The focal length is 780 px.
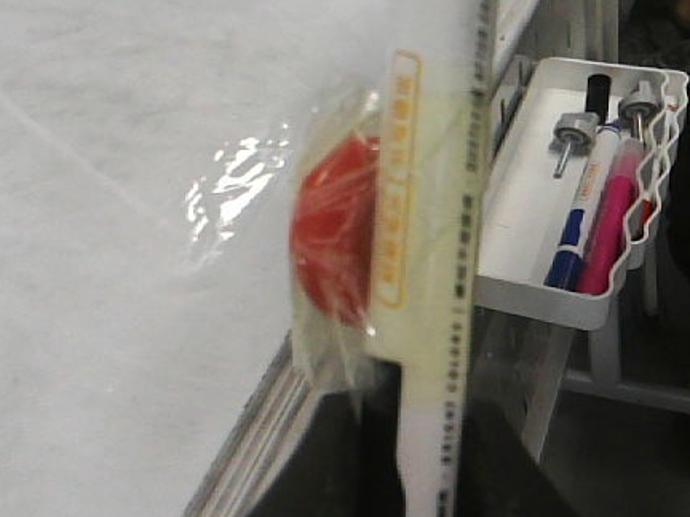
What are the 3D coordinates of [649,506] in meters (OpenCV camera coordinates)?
(0.398, 0.325, 1.019)

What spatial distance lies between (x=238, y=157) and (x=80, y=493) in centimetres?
9.5

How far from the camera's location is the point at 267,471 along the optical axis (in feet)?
0.612

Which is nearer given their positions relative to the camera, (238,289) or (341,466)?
(341,466)

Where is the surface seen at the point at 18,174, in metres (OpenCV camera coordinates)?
(-0.074, -0.019, 0.187)

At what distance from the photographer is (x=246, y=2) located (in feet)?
0.795

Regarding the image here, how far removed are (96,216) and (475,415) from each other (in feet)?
0.395

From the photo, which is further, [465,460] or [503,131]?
[503,131]

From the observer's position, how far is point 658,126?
49.3 centimetres

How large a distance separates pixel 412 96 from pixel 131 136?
0.129m

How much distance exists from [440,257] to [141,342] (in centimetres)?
10.9

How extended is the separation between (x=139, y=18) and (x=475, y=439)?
167mm

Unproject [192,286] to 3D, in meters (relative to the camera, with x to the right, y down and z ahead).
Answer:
(-0.037, 0.007, 0.199)

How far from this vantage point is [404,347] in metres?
0.101

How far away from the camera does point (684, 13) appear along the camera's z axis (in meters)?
0.737

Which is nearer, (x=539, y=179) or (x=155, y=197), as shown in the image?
(x=155, y=197)

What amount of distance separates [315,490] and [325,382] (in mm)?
34

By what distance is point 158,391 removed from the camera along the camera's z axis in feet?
0.609

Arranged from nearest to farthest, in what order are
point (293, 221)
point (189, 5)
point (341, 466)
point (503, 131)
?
point (341, 466) < point (293, 221) < point (189, 5) < point (503, 131)

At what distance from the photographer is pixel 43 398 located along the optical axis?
173 mm

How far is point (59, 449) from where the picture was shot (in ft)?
0.563

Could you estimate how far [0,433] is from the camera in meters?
0.167

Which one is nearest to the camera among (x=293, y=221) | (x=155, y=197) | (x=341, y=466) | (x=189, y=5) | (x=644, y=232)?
(x=341, y=466)
